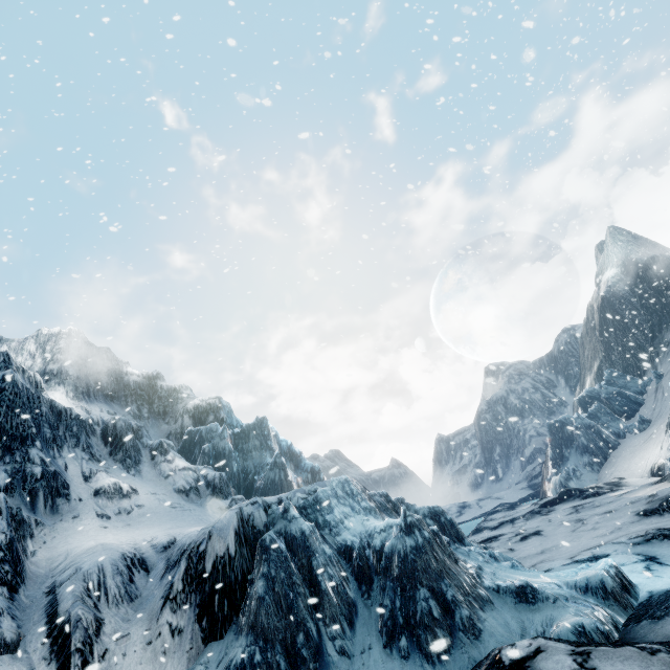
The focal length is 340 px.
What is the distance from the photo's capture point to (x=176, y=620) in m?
8.47

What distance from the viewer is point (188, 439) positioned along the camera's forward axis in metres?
28.4

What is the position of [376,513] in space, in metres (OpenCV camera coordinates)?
(1.45, 6.26, 11.74)

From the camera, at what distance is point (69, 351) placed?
3178 centimetres

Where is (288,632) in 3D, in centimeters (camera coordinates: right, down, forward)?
(-108, 690, 776)

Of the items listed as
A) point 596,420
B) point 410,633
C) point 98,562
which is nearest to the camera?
point 410,633

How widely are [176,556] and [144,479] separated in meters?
13.3

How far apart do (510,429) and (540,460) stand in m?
15.9

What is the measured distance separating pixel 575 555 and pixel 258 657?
38.4 ft

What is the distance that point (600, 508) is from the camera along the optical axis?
837 inches

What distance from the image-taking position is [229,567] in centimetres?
910

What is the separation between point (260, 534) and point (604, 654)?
8.38m

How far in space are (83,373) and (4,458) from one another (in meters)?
18.0

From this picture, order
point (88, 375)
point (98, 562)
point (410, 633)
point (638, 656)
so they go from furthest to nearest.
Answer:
1. point (88, 375)
2. point (98, 562)
3. point (410, 633)
4. point (638, 656)

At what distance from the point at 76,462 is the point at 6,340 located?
68.4 ft

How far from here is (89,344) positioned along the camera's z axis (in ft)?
115

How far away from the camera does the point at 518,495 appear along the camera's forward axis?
54.0m

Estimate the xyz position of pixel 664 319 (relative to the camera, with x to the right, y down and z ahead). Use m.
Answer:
(42.63, -1.97, 43.38)

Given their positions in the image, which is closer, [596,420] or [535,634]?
[535,634]

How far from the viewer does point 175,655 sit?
311 inches

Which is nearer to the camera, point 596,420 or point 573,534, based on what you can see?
point 573,534

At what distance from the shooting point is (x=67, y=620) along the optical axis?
7816mm

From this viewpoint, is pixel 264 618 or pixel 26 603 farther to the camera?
pixel 26 603
